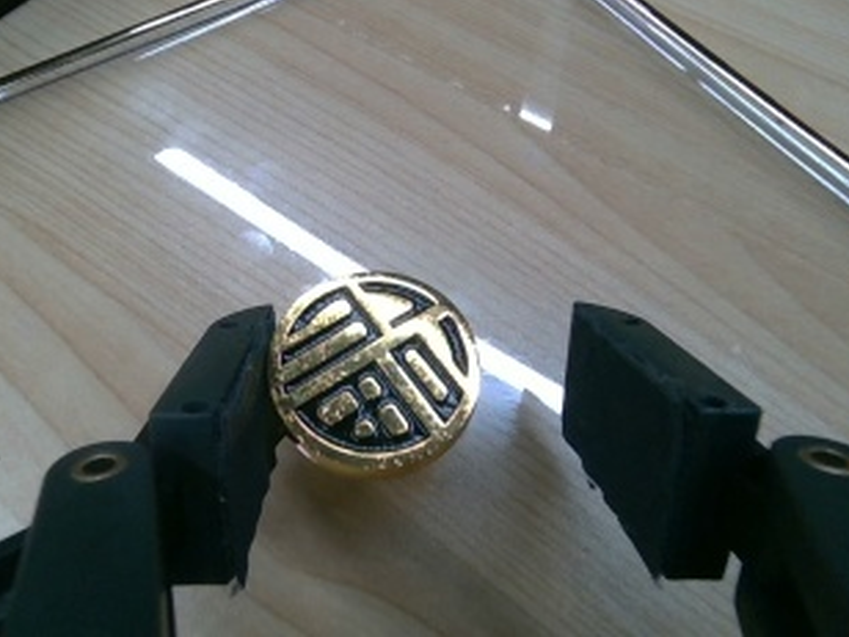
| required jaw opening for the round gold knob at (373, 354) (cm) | 2.8 |
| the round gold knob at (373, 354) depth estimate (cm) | 8.2 |
